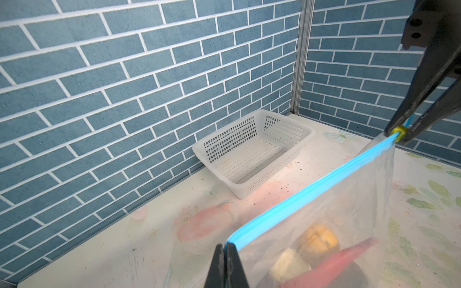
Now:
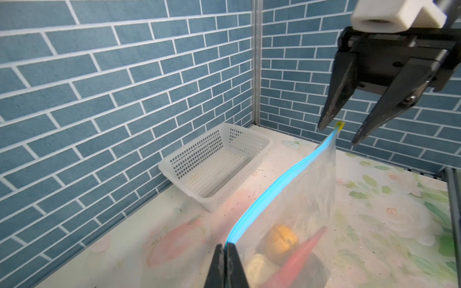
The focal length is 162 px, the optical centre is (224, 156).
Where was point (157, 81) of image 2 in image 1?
[197, 62]
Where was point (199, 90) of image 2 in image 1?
[237, 73]
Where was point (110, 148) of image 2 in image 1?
[151, 127]
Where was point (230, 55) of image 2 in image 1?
[273, 34]
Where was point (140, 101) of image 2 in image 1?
[180, 83]
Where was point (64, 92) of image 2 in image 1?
[115, 71]
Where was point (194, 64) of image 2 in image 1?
[235, 44]
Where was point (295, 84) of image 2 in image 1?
[348, 67]
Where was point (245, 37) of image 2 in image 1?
[293, 12]
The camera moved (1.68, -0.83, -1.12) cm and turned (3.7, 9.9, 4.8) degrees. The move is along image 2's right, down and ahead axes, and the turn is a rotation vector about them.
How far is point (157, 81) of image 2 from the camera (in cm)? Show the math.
Match in image 1: (197, 62)
Lens distortion: small, but non-square pixels can throw off triangulation
Depth by eye ≈ 48.0 cm
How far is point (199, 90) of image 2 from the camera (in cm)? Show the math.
Match in image 1: (237, 73)
Lens distortion: small
Corrected for the turn = (237, 73) rotated by (-3.7, -9.9, -4.8) degrees = (203, 86)
Disparity in x = 203 - 199 = 4 px, too small to triangulate
Depth by eye ≈ 60.2 cm
